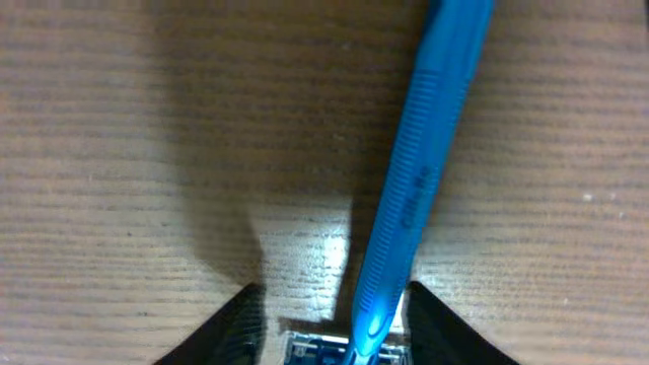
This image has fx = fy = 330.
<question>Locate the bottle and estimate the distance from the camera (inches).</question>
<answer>Not visible</answer>
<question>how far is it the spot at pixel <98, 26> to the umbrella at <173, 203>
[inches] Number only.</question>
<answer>No umbrella visible</answer>
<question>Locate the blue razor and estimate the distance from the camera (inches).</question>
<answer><416, 183>, 2.8 in</answer>
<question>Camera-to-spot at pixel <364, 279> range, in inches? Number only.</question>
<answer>3.2</answer>
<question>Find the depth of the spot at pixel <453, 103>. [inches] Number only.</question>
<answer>2.6</answer>
